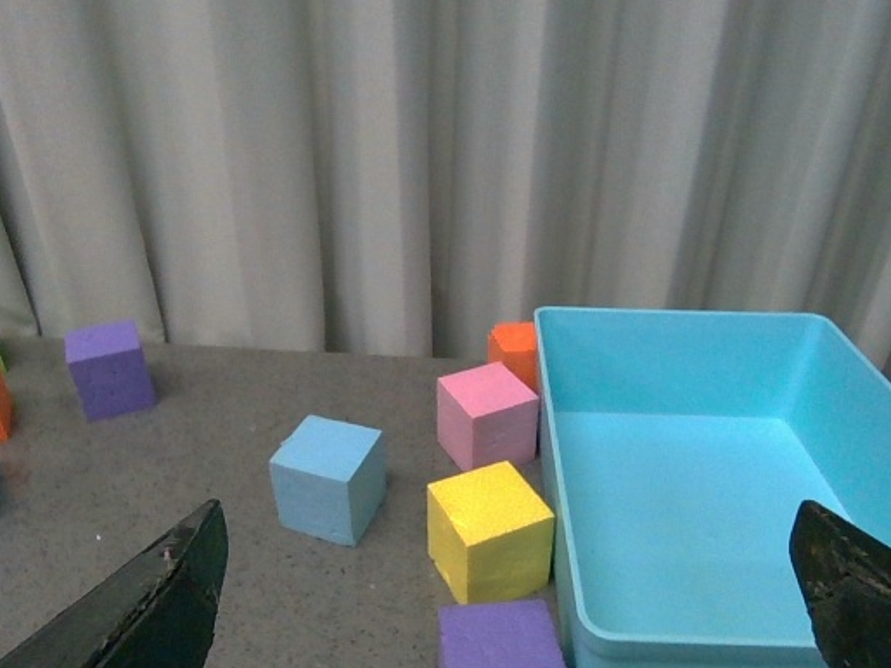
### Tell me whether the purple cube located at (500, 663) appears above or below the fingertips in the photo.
below

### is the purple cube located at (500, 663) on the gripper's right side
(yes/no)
yes

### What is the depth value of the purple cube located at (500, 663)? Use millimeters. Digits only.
327

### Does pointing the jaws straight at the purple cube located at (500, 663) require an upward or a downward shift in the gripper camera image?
down

